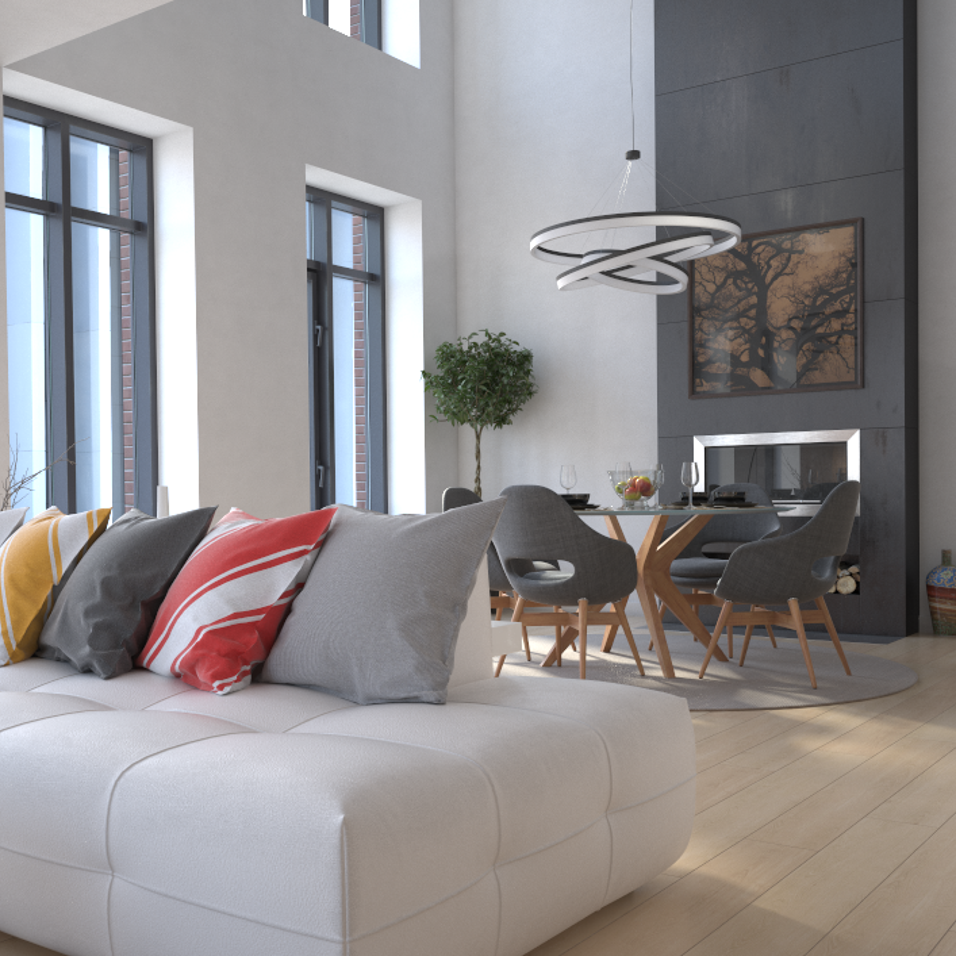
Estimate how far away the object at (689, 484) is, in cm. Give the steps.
Endpoints: (693, 462), (689, 506)
True size: about 21.6 cm
Apparent size = sqrt((693 - 689)^2 + (506 - 462)^2) = 44 px
Focal length: about 1200 px
Depth = focal length * true size / apparent size = 1200 * 21.6 / 44 = 589.1 cm
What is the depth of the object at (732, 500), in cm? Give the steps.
Endpoints: (705, 504), (765, 504)
True size: about 27.6 cm
Apparent size = 765 - 705 = 60 px
Depth = focal length * true size / apparent size = 1200 * 27.6 / 60 = 552.0 cm
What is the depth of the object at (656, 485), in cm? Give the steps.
Endpoints: (658, 463), (655, 507)
True size: about 22.6 cm
Apparent size = sqrt((658 - 655)^2 + (507 - 463)^2) = 44 px
Depth = focal length * true size / apparent size = 1200 * 22.6 / 44 = 616.4 cm
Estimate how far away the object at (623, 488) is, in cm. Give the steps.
Endpoints: (618, 464), (636, 501)
True size: about 19.4 cm
Apparent size = sqrt((636 - 618)^2 + (501 - 464)^2) = 41 px
Depth = focal length * true size / apparent size = 1200 * 19.4 / 41 = 567.8 cm
